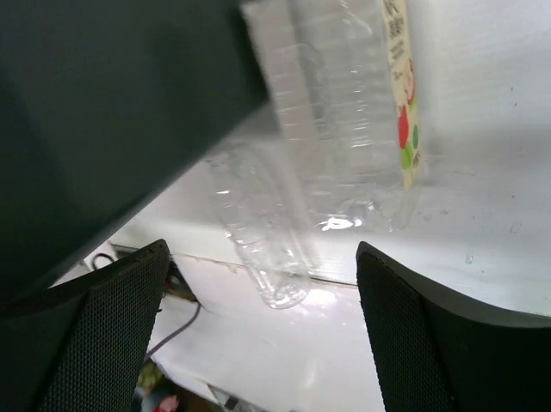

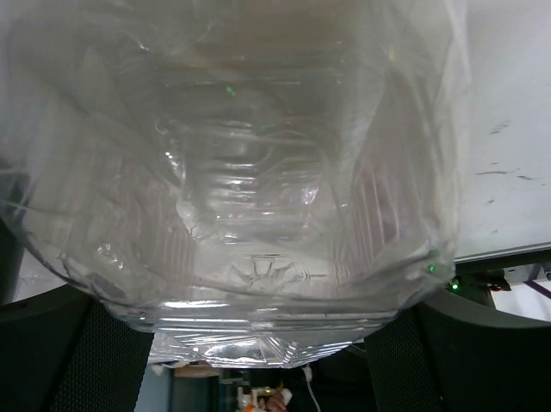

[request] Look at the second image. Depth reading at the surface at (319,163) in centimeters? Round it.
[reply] Its depth is about 14 centimetres.
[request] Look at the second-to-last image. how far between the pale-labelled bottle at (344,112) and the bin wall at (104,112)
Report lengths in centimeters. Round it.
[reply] Roughly 14 centimetres in a straight line.
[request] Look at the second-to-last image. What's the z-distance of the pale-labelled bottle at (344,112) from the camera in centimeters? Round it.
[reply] I'd say 21 centimetres.
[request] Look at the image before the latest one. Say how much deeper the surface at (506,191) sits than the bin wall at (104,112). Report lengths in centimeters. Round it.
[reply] 11 centimetres farther.
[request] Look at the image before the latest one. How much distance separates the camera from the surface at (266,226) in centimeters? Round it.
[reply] The camera is 39 centimetres from the surface at (266,226).
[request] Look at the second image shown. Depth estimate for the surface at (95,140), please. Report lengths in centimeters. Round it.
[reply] Its depth is about 12 centimetres.
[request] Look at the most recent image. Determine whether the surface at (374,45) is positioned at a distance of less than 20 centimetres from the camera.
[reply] yes
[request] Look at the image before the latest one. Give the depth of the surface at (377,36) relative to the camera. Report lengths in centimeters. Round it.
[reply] Maybe 18 centimetres.
